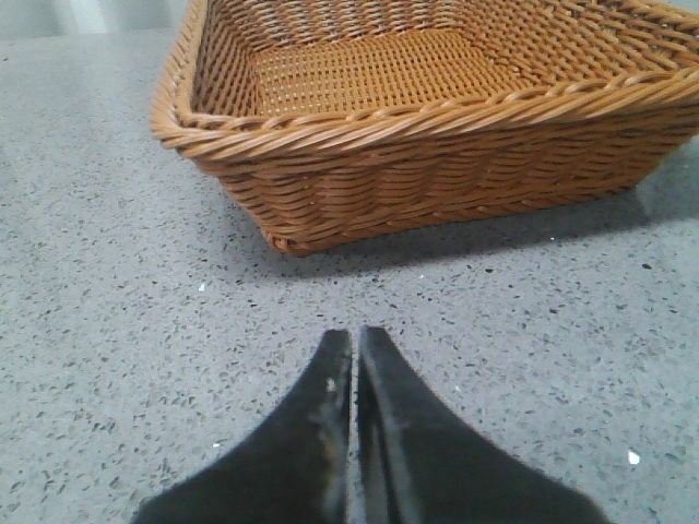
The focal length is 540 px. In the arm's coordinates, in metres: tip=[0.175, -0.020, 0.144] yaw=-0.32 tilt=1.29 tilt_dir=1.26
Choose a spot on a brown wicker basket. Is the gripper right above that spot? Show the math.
Brown wicker basket: at (437, 164)
Spot straight below the gripper: (351, 493)
Error right in the image ≈ 0.032 m
Error up in the image ≈ 0.096 m
Image right, in the arm's axes = (cos(yaw), sin(yaw)) = (cos(-0.32), sin(-0.32)) = (0.949, -0.315)
Image up, in the arm's axes = (-sin(yaw), cos(yaw)) = (0.315, 0.949)
Move = error right × image right + error up × image up = 0.032 × (0.949, -0.315) + 0.096 × (0.315, 0.949) = (0.061, 0.081) m
Target = tip + move = (0.175, -0.020) + (0.061, 0.081) = (0.236, 0.061) m
Length of the move = √(0.061² + 0.081²) = 0.101 m
Lined up (within 0.02 m)? 0.101 ≥ 0.02, so no
